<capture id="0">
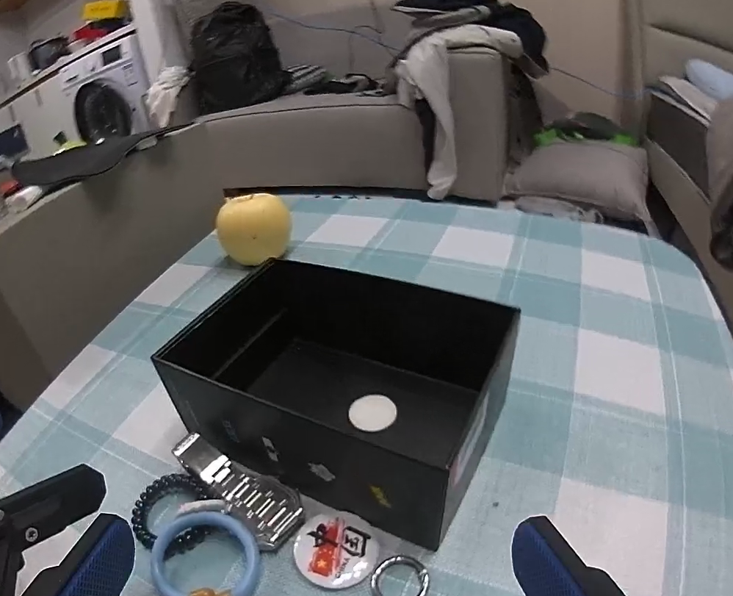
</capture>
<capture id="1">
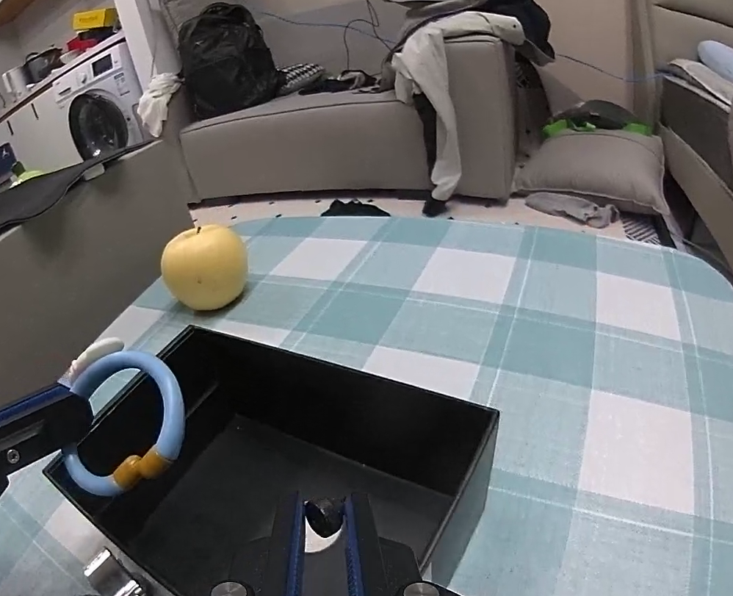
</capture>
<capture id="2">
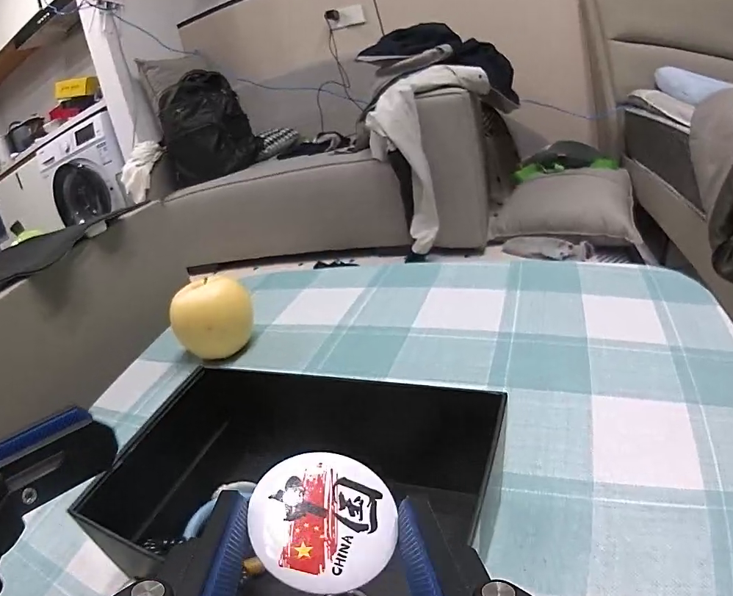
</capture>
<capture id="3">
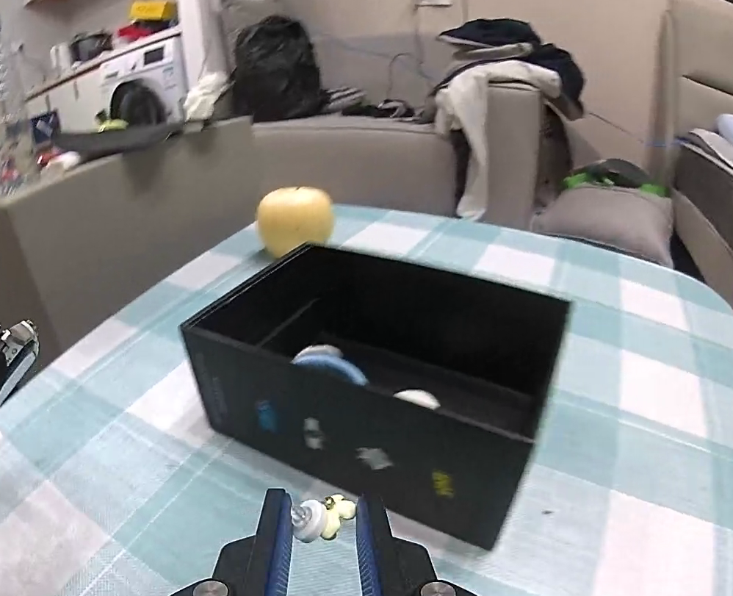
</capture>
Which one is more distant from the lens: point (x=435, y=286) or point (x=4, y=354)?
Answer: point (x=435, y=286)
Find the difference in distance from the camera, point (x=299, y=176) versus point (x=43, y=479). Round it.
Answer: 134 centimetres
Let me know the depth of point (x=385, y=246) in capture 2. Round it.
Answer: 143 centimetres
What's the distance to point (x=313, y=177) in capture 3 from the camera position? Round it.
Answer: 153 centimetres
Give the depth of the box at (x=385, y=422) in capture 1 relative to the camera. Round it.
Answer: 20 centimetres
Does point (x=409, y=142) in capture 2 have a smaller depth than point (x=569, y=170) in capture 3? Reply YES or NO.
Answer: YES
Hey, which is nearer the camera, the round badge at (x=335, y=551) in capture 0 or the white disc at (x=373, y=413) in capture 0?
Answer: the round badge
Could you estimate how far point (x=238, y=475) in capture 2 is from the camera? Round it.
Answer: 26 centimetres
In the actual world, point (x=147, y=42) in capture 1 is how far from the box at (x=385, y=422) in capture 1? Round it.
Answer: 201 centimetres
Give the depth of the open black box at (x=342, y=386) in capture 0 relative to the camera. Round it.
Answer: 30 centimetres
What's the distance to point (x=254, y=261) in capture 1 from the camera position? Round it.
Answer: 45 centimetres
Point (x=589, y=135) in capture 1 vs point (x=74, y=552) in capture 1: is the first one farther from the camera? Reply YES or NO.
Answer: YES
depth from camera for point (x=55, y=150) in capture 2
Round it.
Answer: 181 centimetres
